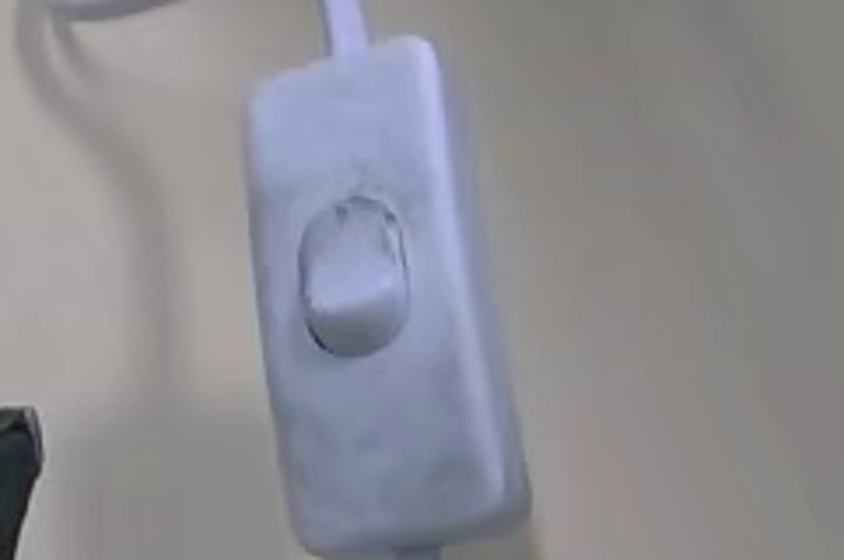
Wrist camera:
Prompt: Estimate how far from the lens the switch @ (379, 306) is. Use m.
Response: 0.147 m

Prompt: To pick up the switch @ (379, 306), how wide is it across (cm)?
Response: 1.2 cm

